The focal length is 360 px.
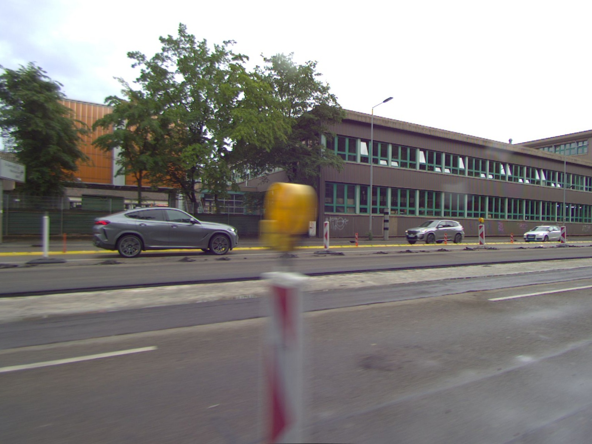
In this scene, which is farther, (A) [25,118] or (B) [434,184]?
(B) [434,184]

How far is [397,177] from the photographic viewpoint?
3400 cm

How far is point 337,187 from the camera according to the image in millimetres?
34367

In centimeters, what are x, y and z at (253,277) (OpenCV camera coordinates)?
(-92, 116, 801)

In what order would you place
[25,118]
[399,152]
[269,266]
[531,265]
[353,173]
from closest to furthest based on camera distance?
[269,266] < [531,265] < [25,118] < [353,173] < [399,152]

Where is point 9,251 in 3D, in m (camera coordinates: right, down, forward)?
(-8.41, 0.84, 11.14)

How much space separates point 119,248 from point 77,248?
155cm

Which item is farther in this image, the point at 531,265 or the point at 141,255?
the point at 531,265

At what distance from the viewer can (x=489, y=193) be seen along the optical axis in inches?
1593

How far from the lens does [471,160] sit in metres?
39.1

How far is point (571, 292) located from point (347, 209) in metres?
24.6

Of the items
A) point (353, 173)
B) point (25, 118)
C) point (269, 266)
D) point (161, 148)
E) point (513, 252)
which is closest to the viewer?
point (269, 266)

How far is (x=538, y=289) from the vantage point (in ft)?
23.6

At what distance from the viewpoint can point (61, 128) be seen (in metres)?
22.1

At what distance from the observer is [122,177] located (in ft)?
136

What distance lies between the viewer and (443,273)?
923 centimetres

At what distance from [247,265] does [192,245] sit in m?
4.60

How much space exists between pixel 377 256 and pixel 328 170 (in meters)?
19.0

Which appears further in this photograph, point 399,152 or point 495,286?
point 399,152

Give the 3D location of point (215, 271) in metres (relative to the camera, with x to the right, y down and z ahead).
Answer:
(-1.82, 1.08, 8.35)

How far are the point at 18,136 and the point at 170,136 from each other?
29.0 ft

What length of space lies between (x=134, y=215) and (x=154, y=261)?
3612 millimetres

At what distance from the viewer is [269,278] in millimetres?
7982
